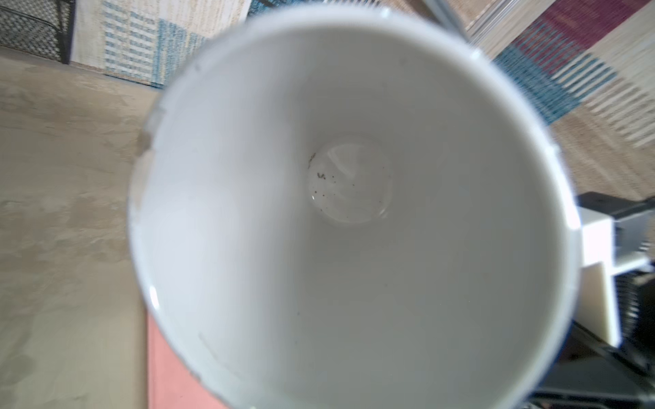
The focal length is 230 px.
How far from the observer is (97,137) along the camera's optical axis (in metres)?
0.32

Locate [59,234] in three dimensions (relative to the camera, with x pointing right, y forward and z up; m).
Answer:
(-0.274, 0.246, -0.038)

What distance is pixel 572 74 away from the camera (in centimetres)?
49.7

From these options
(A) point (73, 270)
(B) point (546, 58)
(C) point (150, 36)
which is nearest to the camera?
(A) point (73, 270)

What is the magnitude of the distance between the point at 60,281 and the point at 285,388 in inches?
11.77

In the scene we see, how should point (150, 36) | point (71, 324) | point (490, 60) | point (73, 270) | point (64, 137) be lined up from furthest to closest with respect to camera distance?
point (490, 60)
point (150, 36)
point (64, 137)
point (73, 270)
point (71, 324)

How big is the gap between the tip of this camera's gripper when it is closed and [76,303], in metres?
0.27

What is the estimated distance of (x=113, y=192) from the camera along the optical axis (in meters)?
0.30

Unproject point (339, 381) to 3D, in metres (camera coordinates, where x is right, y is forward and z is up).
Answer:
(0.007, 0.065, -0.049)

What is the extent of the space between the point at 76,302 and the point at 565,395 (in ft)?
1.26

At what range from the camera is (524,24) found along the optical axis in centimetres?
55.8

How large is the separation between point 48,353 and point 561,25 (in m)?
0.98

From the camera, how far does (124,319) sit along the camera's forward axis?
0.24 m

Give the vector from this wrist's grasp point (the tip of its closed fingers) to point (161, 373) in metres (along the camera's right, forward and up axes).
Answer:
(-0.153, 0.138, -0.116)

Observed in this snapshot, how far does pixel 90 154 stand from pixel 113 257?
0.14 metres

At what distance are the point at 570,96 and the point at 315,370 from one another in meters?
0.75

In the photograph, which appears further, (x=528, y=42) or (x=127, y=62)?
(x=528, y=42)

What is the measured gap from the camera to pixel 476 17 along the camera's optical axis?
0.60 meters

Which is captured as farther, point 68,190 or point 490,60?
point 490,60

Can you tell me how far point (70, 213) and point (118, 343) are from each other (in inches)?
5.88

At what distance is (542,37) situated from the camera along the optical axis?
1.754ft

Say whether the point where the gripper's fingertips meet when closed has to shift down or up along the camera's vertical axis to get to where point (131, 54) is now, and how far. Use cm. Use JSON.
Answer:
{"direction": "up", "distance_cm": 28.2}

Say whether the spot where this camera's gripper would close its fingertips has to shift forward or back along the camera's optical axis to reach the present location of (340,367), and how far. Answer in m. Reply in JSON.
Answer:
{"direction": "back", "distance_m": 0.025}

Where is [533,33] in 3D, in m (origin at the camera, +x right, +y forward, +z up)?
(0.526, 0.546, 0.365)

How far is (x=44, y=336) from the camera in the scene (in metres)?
0.20

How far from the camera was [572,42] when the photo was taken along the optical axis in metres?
0.50
